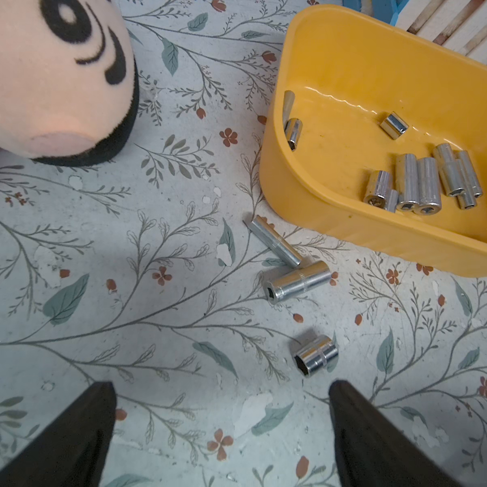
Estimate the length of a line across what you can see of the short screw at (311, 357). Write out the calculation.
Physical size ≈ 2.9 cm
Opposite edges: (298, 368), (334, 341)
Size in the image = sqrt((334 - 298)^2 + (368 - 341)^2) = 45 px
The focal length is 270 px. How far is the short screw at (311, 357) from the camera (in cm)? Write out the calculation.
Distance from the camera = focal length * physical size / size in the image = 270 * 2.9 / 45 = 17.4 cm
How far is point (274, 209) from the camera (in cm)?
20.7
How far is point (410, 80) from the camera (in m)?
0.24
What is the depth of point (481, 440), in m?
0.19
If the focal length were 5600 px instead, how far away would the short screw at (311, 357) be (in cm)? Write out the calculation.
Distance from the camera = focal length * physical size / size in the image = 5600 * 2.9 / 45 = 360.9 cm
